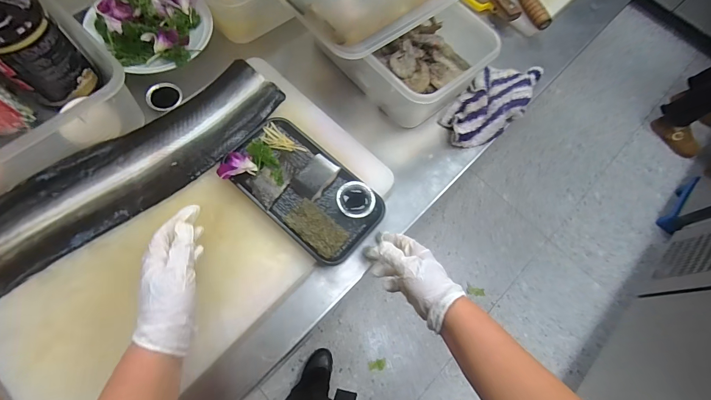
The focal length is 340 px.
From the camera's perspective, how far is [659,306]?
1.111 metres

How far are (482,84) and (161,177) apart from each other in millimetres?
568

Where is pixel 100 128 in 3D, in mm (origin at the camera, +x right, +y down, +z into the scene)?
(-375, -105, 496)

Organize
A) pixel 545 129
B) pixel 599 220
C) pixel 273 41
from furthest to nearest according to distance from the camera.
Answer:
pixel 545 129 → pixel 599 220 → pixel 273 41

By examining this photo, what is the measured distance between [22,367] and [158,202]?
0.242 meters

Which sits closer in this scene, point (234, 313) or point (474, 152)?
point (234, 313)

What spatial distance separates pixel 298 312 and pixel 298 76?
0.435 m

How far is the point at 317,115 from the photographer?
0.568 metres

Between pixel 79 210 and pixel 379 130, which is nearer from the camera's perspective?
pixel 79 210

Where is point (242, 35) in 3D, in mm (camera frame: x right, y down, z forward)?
(-205, -298, 611)

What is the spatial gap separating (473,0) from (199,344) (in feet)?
2.669

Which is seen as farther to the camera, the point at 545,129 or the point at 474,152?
the point at 545,129

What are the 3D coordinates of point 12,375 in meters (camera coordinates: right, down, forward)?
(-0.404, 0.207, 0.397)

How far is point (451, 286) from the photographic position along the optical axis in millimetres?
398

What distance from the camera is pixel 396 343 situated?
1222mm

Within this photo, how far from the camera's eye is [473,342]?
0.356 metres

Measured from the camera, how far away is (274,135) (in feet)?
1.726

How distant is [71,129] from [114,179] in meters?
0.094

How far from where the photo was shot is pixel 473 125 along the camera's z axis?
1.935ft

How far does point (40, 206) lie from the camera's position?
17.97 inches

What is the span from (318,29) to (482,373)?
502 millimetres

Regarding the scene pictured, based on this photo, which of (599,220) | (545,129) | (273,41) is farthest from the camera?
(545,129)

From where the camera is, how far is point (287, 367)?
1.160 meters
